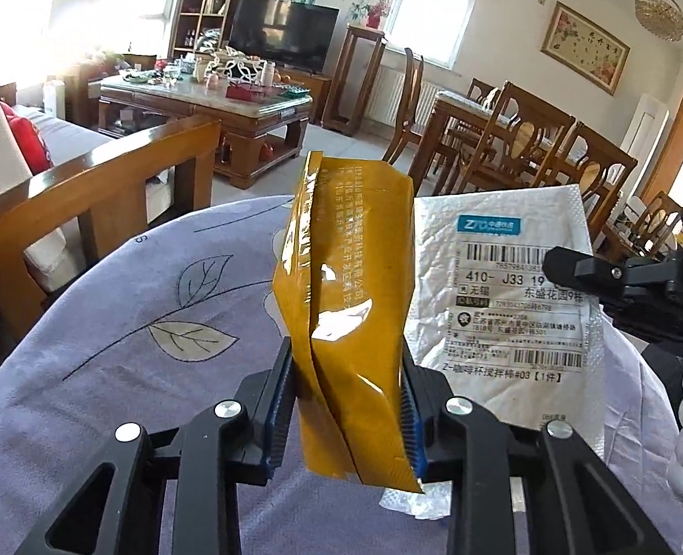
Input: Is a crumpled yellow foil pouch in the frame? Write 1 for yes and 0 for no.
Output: 1
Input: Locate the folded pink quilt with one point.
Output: I can't tell, because I don't see any folded pink quilt.
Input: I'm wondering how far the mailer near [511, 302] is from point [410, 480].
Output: Straight line: 10.7cm.
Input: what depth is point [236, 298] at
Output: 21.6cm.
